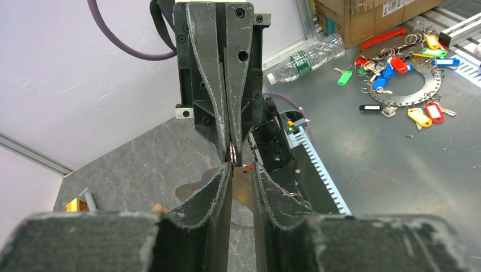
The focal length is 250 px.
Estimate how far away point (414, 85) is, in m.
0.53
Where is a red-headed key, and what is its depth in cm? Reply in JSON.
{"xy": [433, 109], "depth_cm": 47.8}
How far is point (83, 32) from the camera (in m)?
0.63
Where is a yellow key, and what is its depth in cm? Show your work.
Location: (421, 119)
Endpoints: (411, 108), (429, 126)
Apparent span = √((429 - 411)² + (126 - 108)²) = 25 px
True span ≈ 4.7 cm
Distance from the camera = focal length × true span / apparent span = 250 × 4.7 / 25 = 47.0 cm
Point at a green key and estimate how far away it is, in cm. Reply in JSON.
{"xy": [438, 53], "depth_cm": 54.2}
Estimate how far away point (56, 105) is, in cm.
74.4
